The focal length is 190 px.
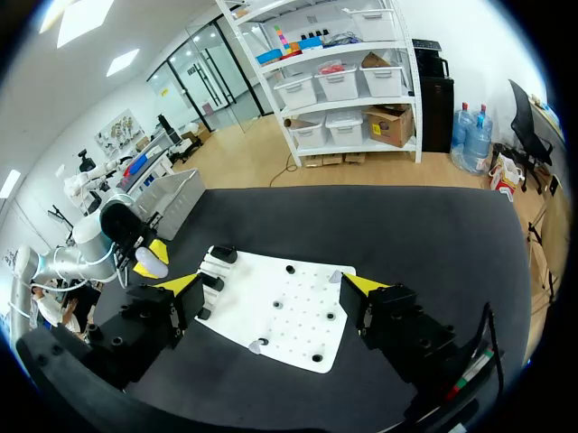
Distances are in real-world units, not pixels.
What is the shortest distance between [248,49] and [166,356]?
1734 mm

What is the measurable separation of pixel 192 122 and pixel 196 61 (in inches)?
62.20

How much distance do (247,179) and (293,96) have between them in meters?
1.048

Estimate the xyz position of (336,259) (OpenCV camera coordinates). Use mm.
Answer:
(91, 76, 281)

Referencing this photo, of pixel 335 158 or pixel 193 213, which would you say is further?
pixel 335 158

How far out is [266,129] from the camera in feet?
9.389

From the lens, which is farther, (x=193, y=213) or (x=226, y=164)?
(x=226, y=164)

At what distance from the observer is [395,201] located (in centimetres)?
30.1

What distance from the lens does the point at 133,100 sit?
9.563ft

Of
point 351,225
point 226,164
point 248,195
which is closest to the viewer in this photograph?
point 351,225

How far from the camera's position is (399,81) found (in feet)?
2.793

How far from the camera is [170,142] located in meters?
3.669

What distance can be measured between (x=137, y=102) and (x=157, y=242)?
491.4 centimetres

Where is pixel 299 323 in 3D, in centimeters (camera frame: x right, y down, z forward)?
(2.9, 15.5, 22.9)

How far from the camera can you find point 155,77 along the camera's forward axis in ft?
9.708

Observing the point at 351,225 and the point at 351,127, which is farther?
the point at 351,127

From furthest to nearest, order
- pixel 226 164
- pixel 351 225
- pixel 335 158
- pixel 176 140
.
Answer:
pixel 176 140
pixel 226 164
pixel 335 158
pixel 351 225

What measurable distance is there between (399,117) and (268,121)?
2469 mm

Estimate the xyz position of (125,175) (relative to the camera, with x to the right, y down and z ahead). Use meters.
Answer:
(-1.847, -0.425, 1.737)

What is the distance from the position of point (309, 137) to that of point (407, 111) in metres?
0.893

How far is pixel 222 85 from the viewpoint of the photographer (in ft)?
9.443

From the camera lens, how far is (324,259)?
0.949 feet

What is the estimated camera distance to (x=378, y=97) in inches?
40.70
